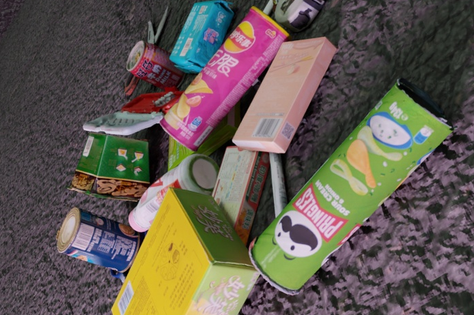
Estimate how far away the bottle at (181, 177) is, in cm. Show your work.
Edges: (128, 216), (218, 166)
Physical span parallel to the image plane ≈ 15.3 cm
Span in the image = sqrt((218 - 128)^2 + (216 - 166)^2) = 103 px
Focal length ≈ 630 px
Distance from the camera = focal length * physical span / span in the image = 630 * 15.3 / 103 = 93.6 cm
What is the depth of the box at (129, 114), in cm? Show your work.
Edges: (95, 132), (180, 91)
Physical span parallel to the image plane ≈ 16.2 cm
Span in the image = sqrt((180 - 95)^2 + (132 - 91)^2) = 94 px
Distance from the camera = focal length * physical span / span in the image = 630 * 16.2 / 94 = 108.6 cm
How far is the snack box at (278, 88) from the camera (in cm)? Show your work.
Edges: (312, 38), (256, 151)
Physical span parallel to the image plane ≈ 15.9 cm
Span in the image = sqrt((312 - 256)^2 + (151 - 38)^2) = 126 px
Distance from the camera = focal length * physical span / span in the image = 630 * 15.9 / 126 = 79.5 cm
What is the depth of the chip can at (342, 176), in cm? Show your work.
Edges: (431, 99), (262, 275)
Physical span parallel to the image plane ≈ 24.2 cm
Span in the image = sqrt((431 - 262)^2 + (275 - 99)^2) = 244 px
Distance from the camera = focal length * physical span / span in the image = 630 * 24.2 / 244 = 62.5 cm
